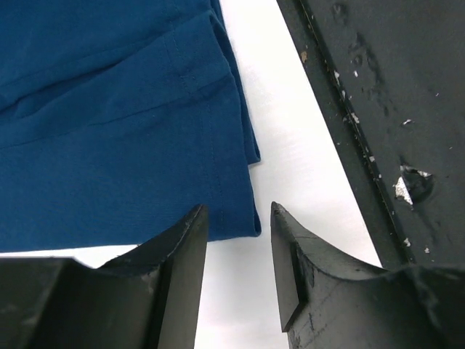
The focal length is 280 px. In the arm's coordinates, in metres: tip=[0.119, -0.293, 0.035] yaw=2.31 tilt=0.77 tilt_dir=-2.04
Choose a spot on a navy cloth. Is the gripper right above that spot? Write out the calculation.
Navy cloth: at (126, 131)
Where the gripper would land: (247, 203)
Error right in the image ≈ -0.081 m
Error up in the image ≈ 0.042 m
Image right, in the arm's axes = (cos(yaw), sin(yaw)) = (cos(2.31), sin(2.31)) = (-0.674, 0.739)
Image up, in the arm's axes = (-sin(yaw), cos(yaw)) = (-0.739, -0.674)
Move = error right × image right + error up × image up = -0.081 × (-0.674, 0.739) + 0.042 × (-0.739, -0.674) = (0.024, -0.088) m
New position = tip + move = (0.119, -0.293) + (0.024, -0.088) = (0.143, -0.381) m
Length of the move = √(0.024² + (-0.088)²) = 0.091 m
Lined up (within 0.02 m)? 0.091 ≥ 0.02, so no
